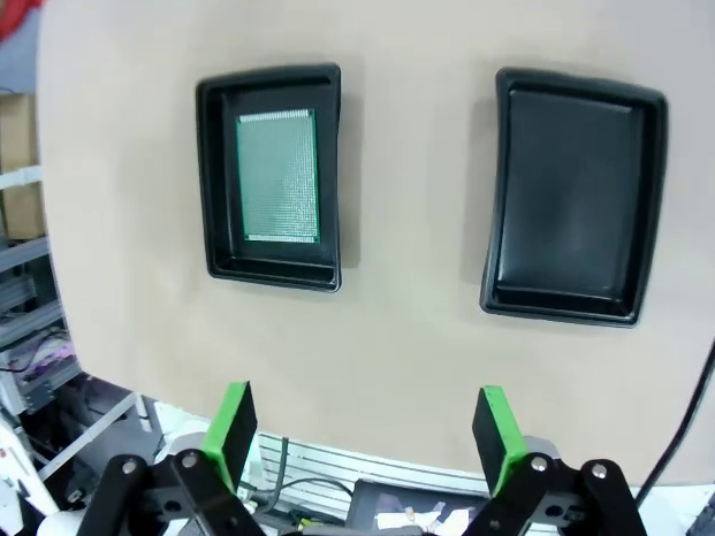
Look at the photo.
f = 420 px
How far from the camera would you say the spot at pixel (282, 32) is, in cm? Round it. about 32 cm
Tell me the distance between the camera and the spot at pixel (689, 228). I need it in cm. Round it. about 27 cm
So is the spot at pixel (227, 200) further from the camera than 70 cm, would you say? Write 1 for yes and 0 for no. 0
